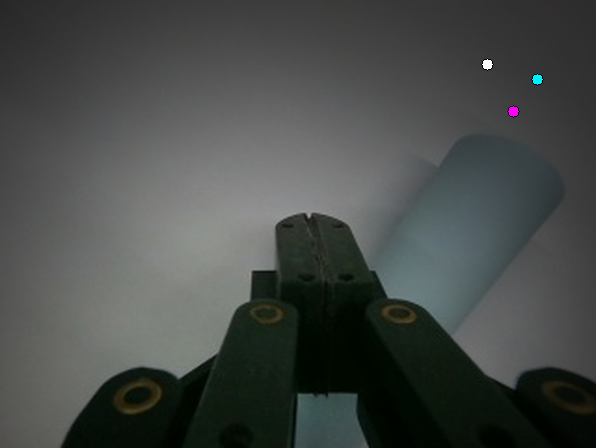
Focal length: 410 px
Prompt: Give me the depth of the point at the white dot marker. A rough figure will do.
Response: The camera is 138 mm from the point at the white dot marker.

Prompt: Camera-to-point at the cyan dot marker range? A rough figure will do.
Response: It's roughly 139 mm from the lens.

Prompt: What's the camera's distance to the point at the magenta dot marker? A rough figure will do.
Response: 136 mm, roughly.

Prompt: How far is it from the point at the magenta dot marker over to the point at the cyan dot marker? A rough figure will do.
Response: 15 mm

